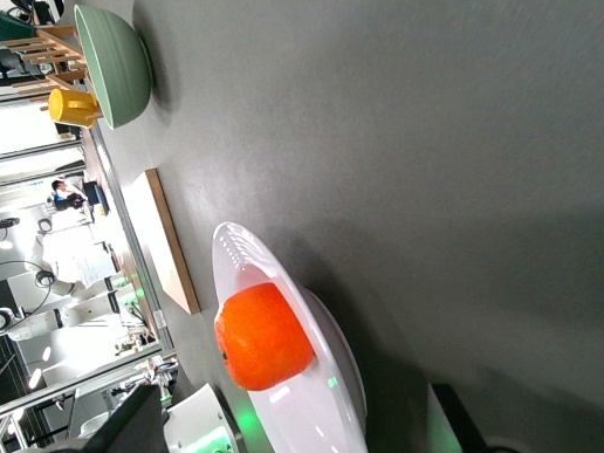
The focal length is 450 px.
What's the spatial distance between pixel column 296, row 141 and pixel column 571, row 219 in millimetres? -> About 158 millimetres.
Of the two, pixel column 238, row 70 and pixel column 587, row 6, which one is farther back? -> Pixel column 238, row 70.
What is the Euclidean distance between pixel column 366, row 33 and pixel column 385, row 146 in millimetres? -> About 44 millimetres.
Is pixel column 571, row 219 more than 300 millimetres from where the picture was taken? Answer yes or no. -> No.
